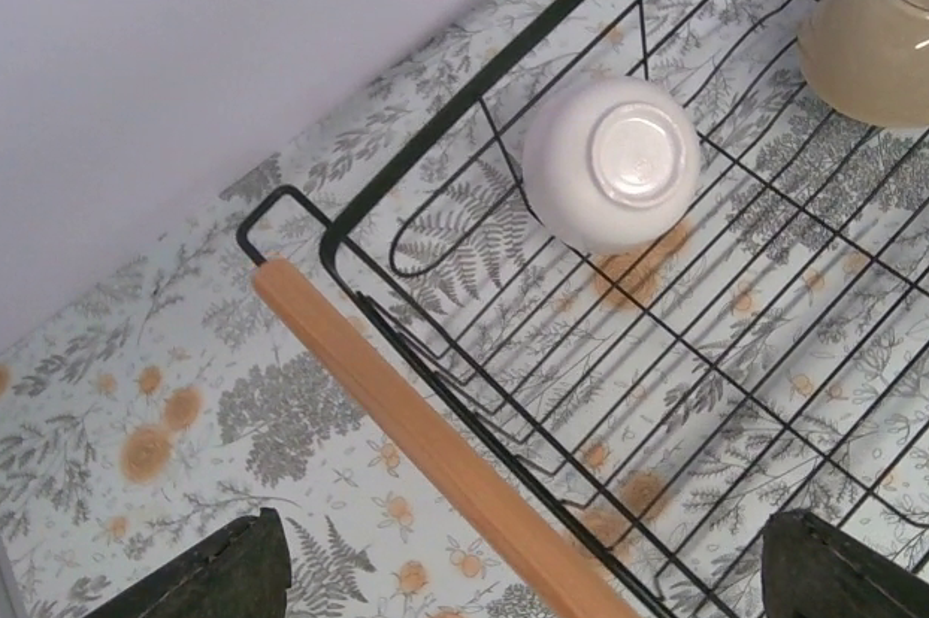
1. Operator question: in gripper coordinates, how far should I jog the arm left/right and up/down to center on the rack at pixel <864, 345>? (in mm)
right: 213, then down: 114
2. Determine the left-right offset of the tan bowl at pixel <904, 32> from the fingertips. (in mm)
right: 215
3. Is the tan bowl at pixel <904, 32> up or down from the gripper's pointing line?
up
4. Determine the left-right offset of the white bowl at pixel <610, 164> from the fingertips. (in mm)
right: 51
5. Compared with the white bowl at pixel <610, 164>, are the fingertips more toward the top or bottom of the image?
bottom
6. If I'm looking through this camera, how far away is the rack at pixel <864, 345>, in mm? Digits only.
396
